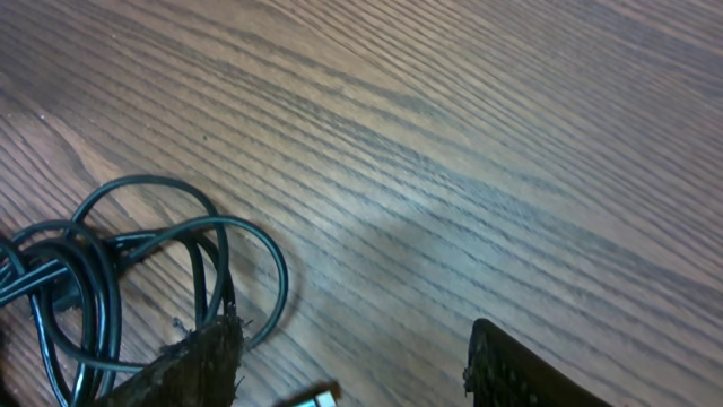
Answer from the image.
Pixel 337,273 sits 6.8 in from the camera.
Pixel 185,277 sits 7.0 in from the camera.
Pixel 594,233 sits 6.5 in from the camera.
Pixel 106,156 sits 7.6 in from the camera.
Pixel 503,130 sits 7.0 in from the camera.
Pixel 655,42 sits 7.1 in from the camera.
